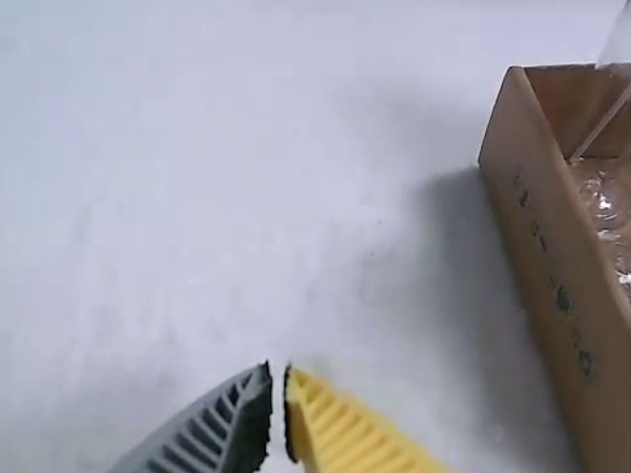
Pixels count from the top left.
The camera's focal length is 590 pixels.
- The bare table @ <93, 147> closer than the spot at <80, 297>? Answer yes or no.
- No.
